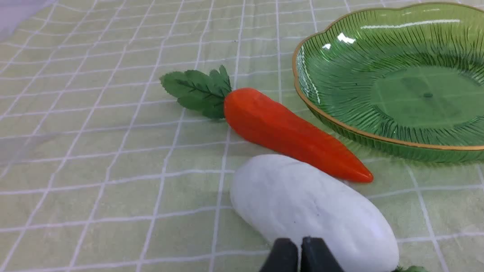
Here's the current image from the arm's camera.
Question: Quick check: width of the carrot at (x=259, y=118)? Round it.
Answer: 4 centimeters

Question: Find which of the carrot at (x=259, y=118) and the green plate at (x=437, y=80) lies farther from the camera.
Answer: the green plate

